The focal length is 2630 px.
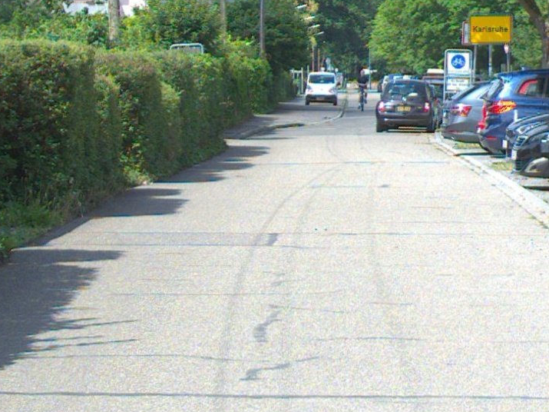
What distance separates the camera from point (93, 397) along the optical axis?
12.3 m

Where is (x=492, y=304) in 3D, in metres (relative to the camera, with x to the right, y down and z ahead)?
(1.43, 0.64, 17.21)

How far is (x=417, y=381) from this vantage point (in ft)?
42.6

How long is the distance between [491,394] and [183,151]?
81.3 ft

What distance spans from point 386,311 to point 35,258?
4705mm

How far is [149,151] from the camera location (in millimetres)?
35166

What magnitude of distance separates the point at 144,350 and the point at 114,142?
14203 millimetres

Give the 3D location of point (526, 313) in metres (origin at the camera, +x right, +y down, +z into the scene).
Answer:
(1.58, 0.67, 16.51)

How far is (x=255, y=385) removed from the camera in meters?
12.8

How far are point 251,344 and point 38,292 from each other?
11.6 ft

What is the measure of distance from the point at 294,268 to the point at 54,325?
15.5 ft

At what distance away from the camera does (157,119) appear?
35.1m

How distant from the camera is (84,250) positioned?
854 inches

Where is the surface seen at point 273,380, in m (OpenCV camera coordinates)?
(0.00, 0.85, 12.99)

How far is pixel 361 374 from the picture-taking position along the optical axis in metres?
13.2

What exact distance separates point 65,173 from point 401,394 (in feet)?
46.1

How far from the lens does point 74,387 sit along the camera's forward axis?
41.4ft

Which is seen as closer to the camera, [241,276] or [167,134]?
[241,276]

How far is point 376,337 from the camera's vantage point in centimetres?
1505
